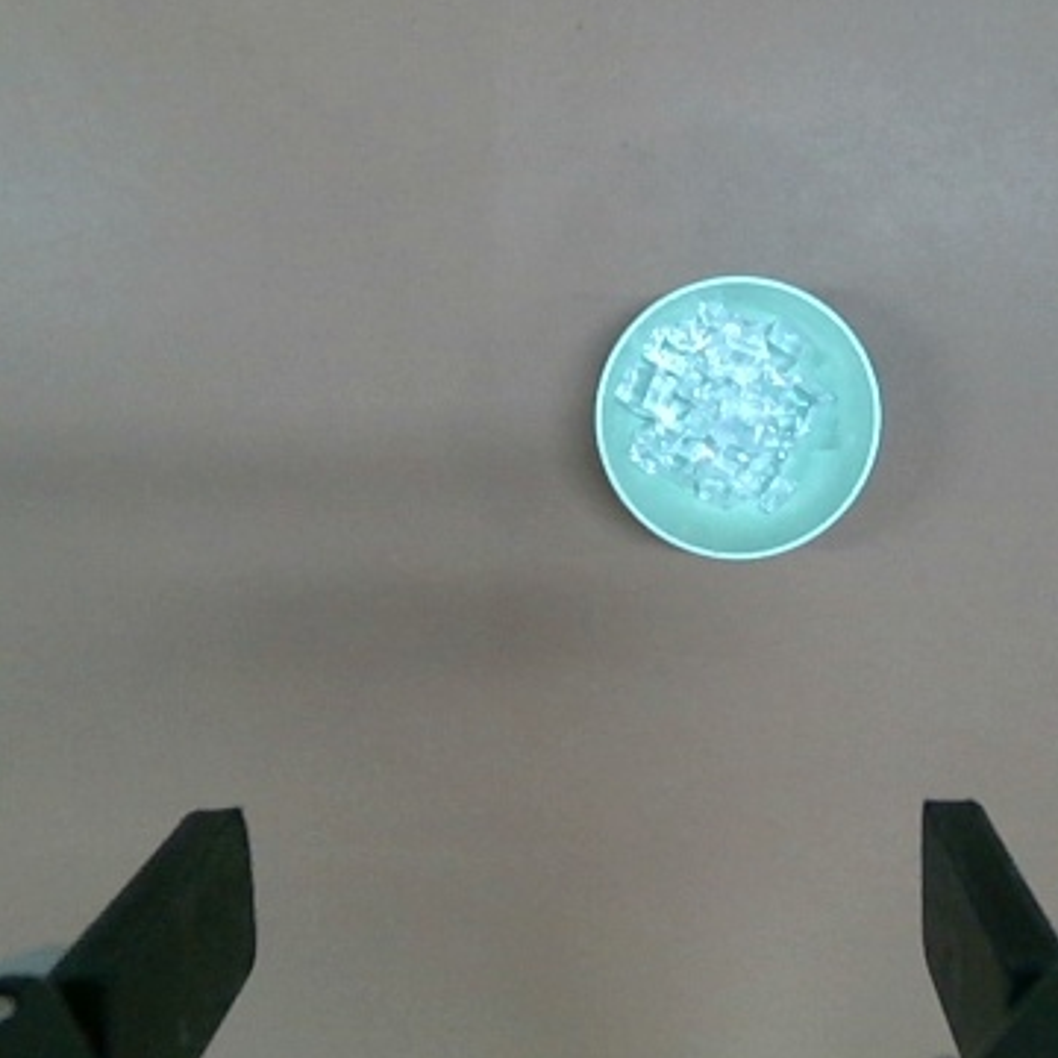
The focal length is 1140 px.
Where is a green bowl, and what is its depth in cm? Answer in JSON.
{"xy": [827, 465], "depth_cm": 56.0}
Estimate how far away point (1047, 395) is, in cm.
58.4
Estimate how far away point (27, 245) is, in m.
0.591
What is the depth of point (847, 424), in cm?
55.5
